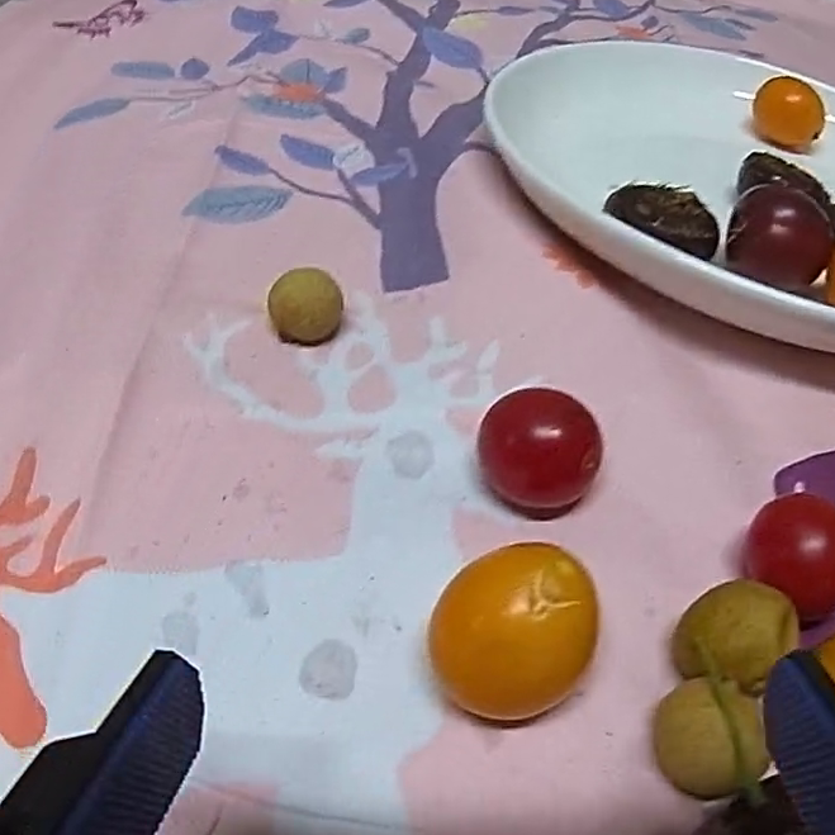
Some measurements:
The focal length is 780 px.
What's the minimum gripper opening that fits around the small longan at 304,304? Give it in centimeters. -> 2.4 centimeters
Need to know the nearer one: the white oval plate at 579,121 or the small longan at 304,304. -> the small longan
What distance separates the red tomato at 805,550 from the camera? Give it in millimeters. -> 172 millimeters
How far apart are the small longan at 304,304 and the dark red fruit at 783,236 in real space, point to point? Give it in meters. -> 0.160 meters
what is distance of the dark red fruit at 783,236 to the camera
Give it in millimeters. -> 244 millimeters
